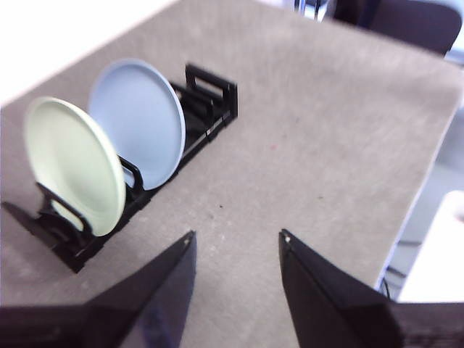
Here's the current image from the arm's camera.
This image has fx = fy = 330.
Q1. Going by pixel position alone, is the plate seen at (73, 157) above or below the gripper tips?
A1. Above

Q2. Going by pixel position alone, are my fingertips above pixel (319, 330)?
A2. Yes

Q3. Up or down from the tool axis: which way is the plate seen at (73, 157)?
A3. Down

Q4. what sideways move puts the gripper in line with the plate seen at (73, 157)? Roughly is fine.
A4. Left by 235 mm

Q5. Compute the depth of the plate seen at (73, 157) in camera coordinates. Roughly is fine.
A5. Around 474 mm

